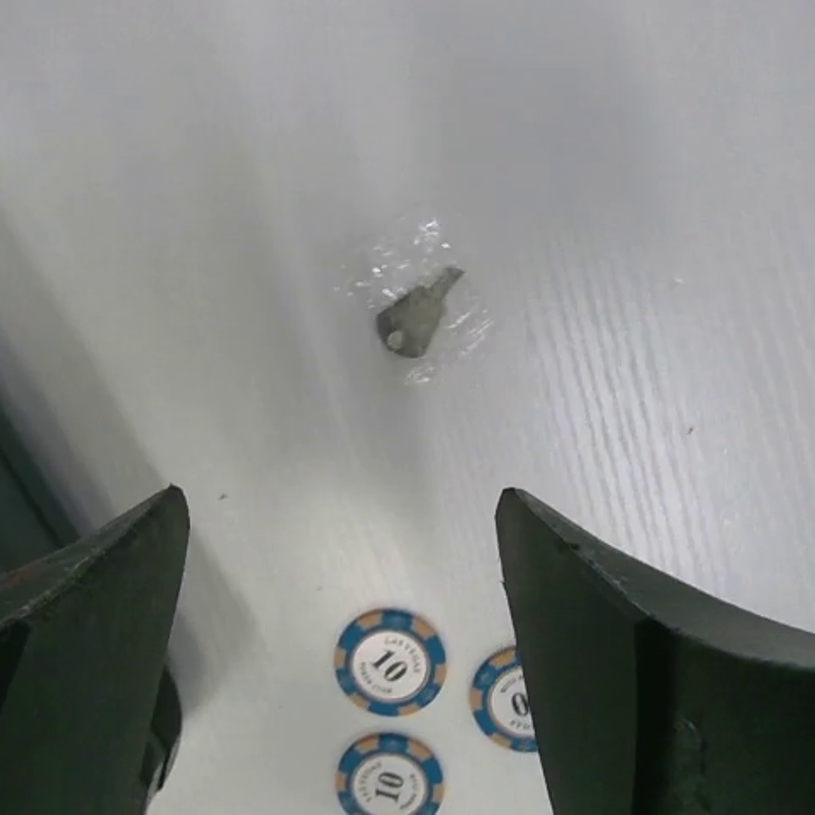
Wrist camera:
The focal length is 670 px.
What's the fingertip-to-target distance if the target is the outer chip located at <387, 773> (centimeters)?

14.8 centimeters

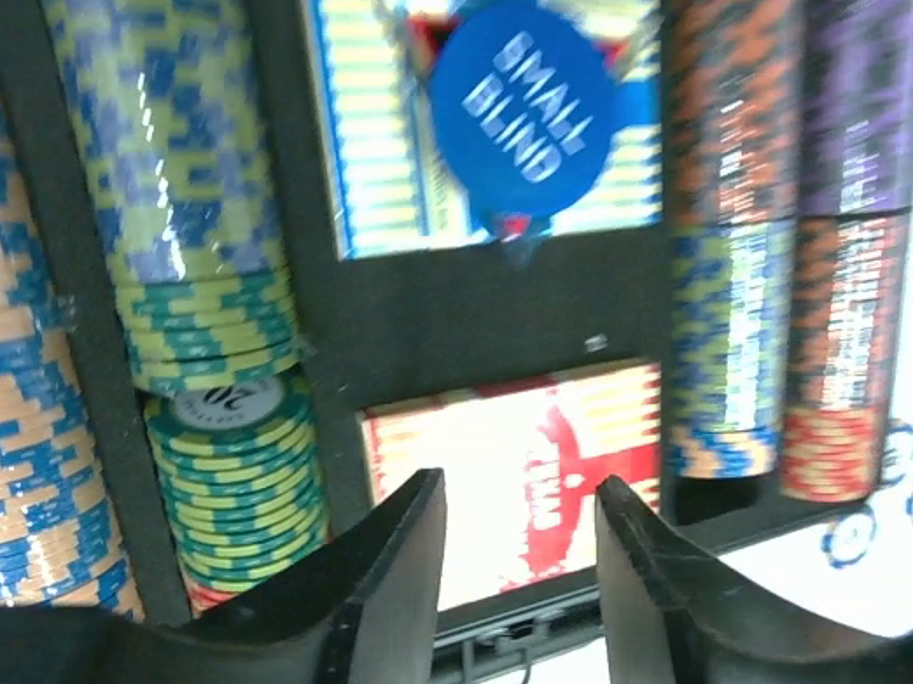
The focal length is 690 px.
What's the fingertip-to-target distance if the target is the blue disc located at <522, 88> (centimeters)?

9.4 centimeters

